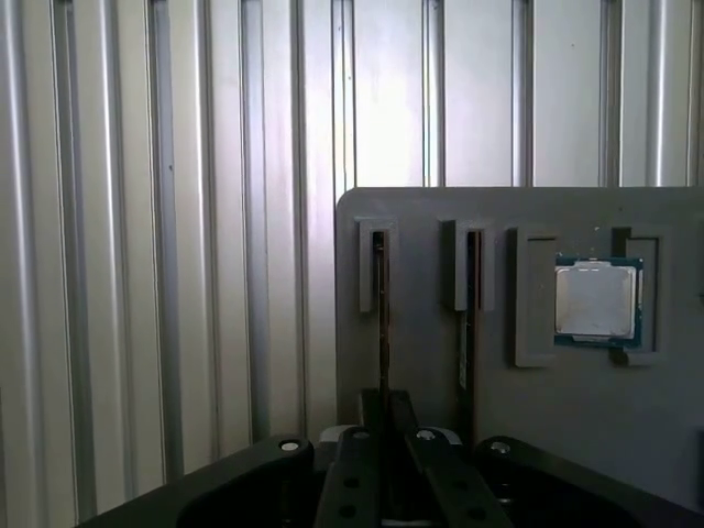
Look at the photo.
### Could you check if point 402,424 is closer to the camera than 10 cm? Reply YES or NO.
NO

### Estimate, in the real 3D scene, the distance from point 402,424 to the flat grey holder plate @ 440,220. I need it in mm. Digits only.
90

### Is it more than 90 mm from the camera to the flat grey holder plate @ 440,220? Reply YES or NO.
YES

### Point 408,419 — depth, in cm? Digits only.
12.9

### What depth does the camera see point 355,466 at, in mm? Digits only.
96

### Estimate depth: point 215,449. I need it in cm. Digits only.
19.5

